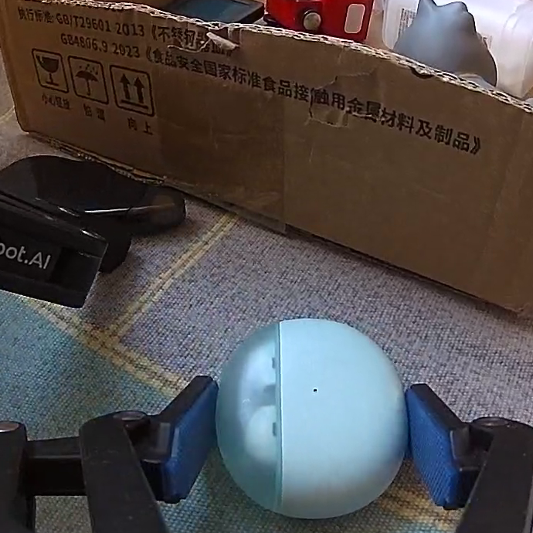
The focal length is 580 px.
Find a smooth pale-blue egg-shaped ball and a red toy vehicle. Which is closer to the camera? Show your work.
Smooth pale-blue egg-shaped ball: pixel (313, 429), depth ≈ 11.9 cm
Red toy vehicle: pixel (325, 7), depth ≈ 29.1 cm
Depths: 11.9 < 29.1
Closer to the camera: smooth pale-blue egg-shaped ball
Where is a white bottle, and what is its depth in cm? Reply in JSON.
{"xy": [518, 28], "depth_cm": 25.0}
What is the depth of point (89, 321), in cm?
18.4
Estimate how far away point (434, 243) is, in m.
0.185
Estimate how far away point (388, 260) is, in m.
0.200
